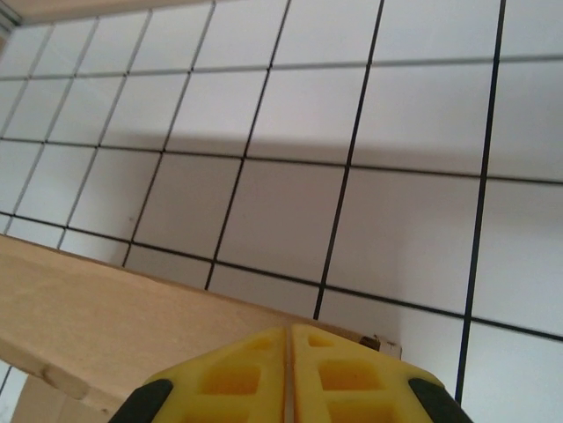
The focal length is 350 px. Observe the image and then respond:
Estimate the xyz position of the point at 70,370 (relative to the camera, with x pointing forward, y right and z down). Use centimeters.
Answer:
(13.2, -8.1, 6.0)

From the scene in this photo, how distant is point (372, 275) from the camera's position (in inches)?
10.05

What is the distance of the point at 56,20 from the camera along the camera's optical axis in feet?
1.755

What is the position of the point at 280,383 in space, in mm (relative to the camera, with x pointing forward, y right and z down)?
(63, 0, 31)

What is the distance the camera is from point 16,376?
34.5 cm

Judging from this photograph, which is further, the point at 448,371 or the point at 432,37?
the point at 432,37

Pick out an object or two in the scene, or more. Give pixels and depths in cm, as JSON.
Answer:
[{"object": "paper box", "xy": [106, 322], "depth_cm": 14.1}]

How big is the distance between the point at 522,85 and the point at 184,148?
300mm

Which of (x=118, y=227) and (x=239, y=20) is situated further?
(x=239, y=20)

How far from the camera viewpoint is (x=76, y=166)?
41.1 cm

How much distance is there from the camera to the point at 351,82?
31.1 cm

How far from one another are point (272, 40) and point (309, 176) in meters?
0.164

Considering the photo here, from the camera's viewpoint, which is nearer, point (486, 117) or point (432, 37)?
point (486, 117)

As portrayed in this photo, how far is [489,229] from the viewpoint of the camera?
9.33 inches

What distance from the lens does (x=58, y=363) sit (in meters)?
0.135

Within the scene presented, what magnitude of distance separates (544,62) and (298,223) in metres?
0.221

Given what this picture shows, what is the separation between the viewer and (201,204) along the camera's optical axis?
32.9cm

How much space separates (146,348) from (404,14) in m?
0.338
